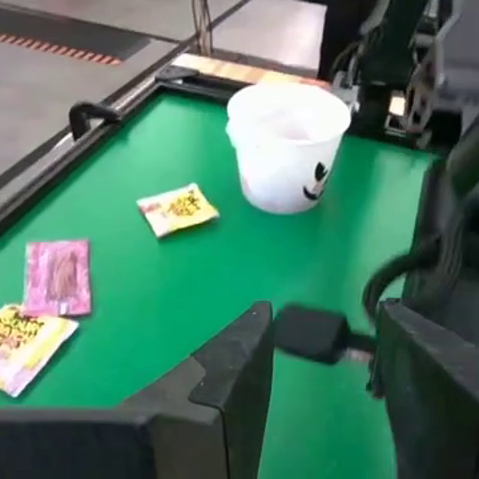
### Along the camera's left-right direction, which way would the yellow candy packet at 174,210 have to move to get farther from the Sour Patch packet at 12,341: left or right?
right

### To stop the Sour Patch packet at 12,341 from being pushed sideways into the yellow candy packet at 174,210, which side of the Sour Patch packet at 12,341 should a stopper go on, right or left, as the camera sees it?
right

